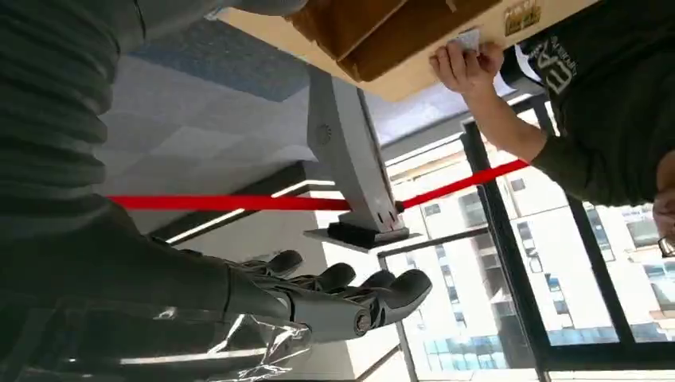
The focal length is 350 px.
(1) Identify whichever of the card located at (470, 37) and the spot at (342, 33) lies farther from the camera.
Solution: the card located at (470, 37)
(2) Please tell me whether the spot at (384, 263) or the spot at (485, 31) is farther from the camera.
Solution: the spot at (384, 263)
(3) please estimate depth for the spot at (113, 121)
[inches] A rough figure will do.
Solution: about 76 in
(4) depth of the spot at (555, 18)
[inches] A rough figure will do.
Solution: about 22 in
(5) At what distance from the camera does the spot at (430, 58) appear? [inches] A rough figure will do.
Solution: about 23 in
(6) please estimate depth for the spot at (543, 362)
[inches] A rough figure will do.
Solution: about 114 in
